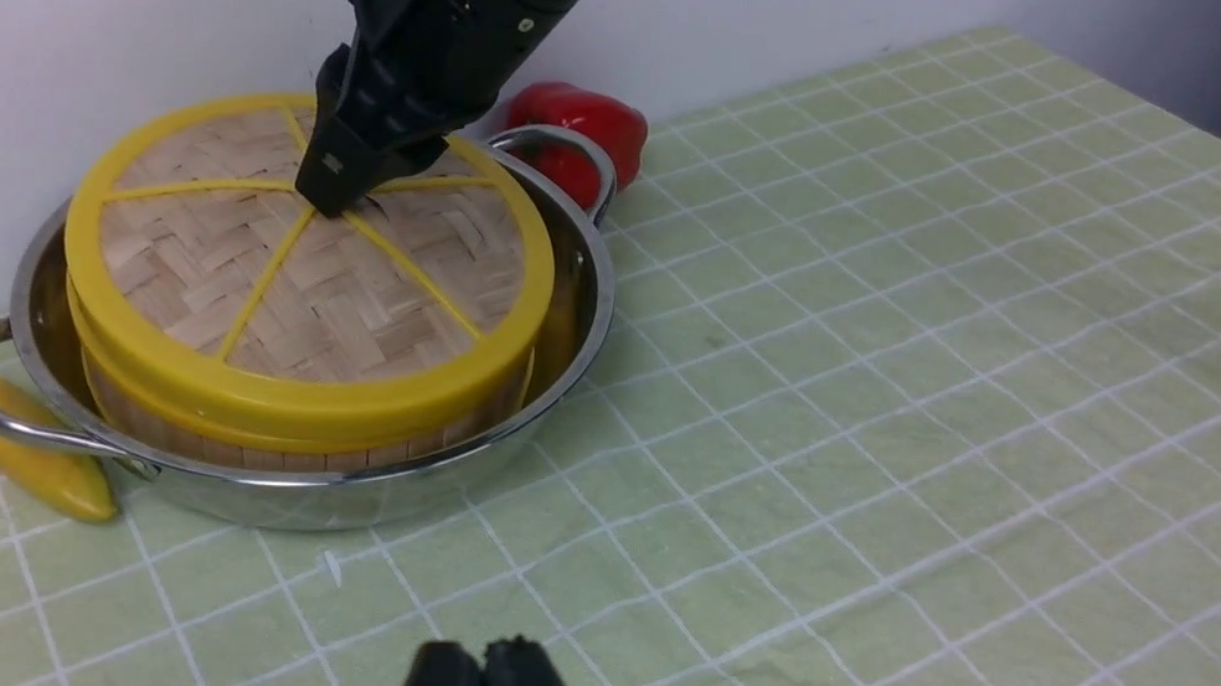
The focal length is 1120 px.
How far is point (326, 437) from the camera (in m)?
0.444
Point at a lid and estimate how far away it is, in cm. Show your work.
Position in the image: (283, 315)
Opposite edges: (71, 267), (552, 267)
Apparent span = 552 - 71 = 481 px
Real span ≈ 21.1 cm
Distance = focal length * real span / apparent span = 1120 * 21.1 / 481 = 49.1 cm
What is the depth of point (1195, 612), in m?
0.495
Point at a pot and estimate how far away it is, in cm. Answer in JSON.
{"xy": [305, 501], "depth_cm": 45.1}
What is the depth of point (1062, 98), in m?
0.838
